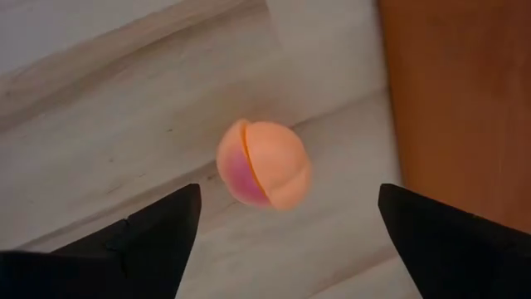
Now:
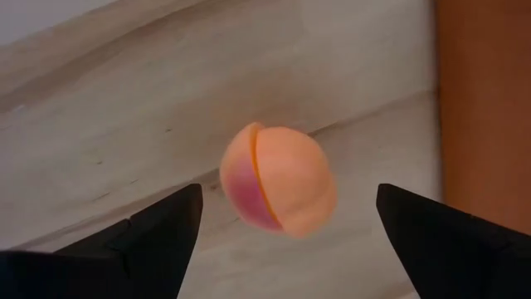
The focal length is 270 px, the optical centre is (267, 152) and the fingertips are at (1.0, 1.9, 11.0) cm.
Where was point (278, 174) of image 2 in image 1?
[265, 158]
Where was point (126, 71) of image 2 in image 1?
[133, 82]
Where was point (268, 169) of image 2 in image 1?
[258, 156]
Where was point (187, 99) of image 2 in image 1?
[184, 103]
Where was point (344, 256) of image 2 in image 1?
[325, 232]
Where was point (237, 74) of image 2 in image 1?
[226, 81]
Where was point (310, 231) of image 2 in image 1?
[293, 204]
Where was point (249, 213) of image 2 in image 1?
[243, 193]
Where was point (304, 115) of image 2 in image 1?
[282, 112]
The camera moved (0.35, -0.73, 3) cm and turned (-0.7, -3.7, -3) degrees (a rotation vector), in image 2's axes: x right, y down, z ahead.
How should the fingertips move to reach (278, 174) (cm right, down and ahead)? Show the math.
In image 1: (265, 158)
Lens distortion: small
Without the rotation = (265, 158) rotated by (0.7, 3.7, 3) degrees = (282, 155)
Parallax in y = 155 - 174 = -19 px
Pixels from centre = 155 - 152 = 3 px
Depth = (focal length * move down - pixels from centre * move ahead) / parallax = (270 * (-0.73) - 3 * 3) / (-19) = (-197.1 - 9) / (-19) = -206.1 / (-19) = 10.8 cm
Right of the camera = (x - centre x) * depth / focal length = (278 - 267) * 10.8 / 270 = 0.4 cm
Down from the camera = (y - centre y) * depth / focal length = (174 - 152) * 10.8 / 270 = 0.9 cm
Offset = (right, down, depth) - fingertips = (0.4, 0.9, 10.8) - (1.0, 1.9, 11.0) = (-0.6, -1.0, -0.2) cm
Is that point where the fingertips would close? maybe
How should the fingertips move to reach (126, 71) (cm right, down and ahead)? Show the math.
In image 1: (133, 82)
Lens distortion: small
Without the rotation = (133, 82) rotated by (0.7, 3.7, 3) degrees = (157, 74)
Parallax in x = 157 - 126 = 31 px
Pixels from centre = 157 - 267 = -110 px
Depth = (focal length * move right - pixels from centre * move ahead) / parallax = (270 * 0.35 - (-110) * 3) / 31 = (94.5 - (-330)) / 31 = 424.5 / 31 = 13.7 cm
Right of the camera = (x - centre x) * depth / focal length = (126 - 267) * 13.7 / 270 = -7.2 cm
Down from the camera = (y - centre y) * depth / focal length = (71 - 152) * 13.7 / 270 = -4.1 cm
Offset = (right, down, depth) - fingertips = (-7.2, -4.1, 13.7) - (1.0, 1.9, 11.0) = (-8.2, -6.0, 2.7) cm
Is that point where the fingertips would close? no
